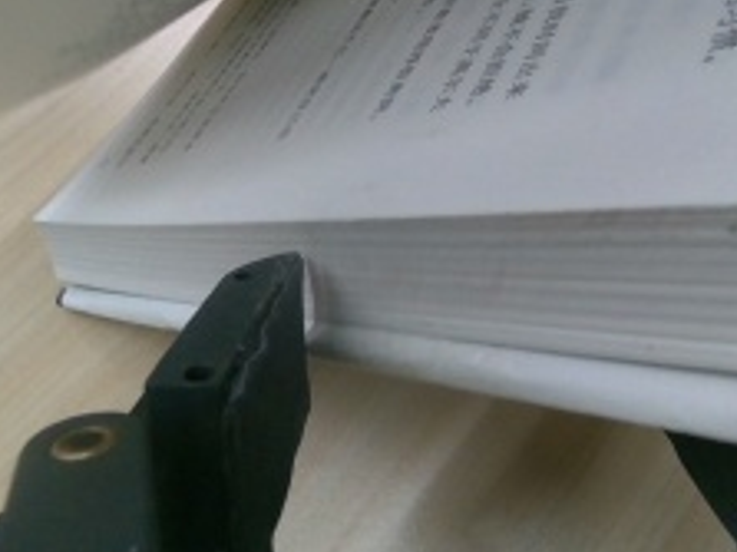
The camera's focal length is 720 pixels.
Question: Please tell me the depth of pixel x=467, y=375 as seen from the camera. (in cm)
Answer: About 8.7 centimeters from the camera.

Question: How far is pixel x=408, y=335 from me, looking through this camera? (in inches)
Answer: 3.7 inches.

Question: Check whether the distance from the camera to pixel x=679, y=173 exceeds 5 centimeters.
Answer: yes

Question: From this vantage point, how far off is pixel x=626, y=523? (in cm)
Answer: Approximately 12.6 centimeters.

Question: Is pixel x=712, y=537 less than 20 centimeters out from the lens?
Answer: yes

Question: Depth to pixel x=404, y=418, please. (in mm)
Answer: Around 148 millimeters.

